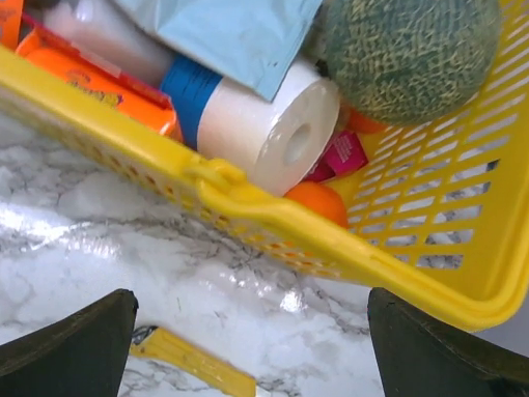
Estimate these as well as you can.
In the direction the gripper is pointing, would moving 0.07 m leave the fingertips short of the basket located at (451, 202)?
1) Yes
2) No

1

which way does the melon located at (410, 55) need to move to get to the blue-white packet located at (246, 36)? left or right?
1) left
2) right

1

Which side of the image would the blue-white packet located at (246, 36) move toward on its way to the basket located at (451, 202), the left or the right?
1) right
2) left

1

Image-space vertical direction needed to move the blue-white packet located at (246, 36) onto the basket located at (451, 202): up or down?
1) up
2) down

2

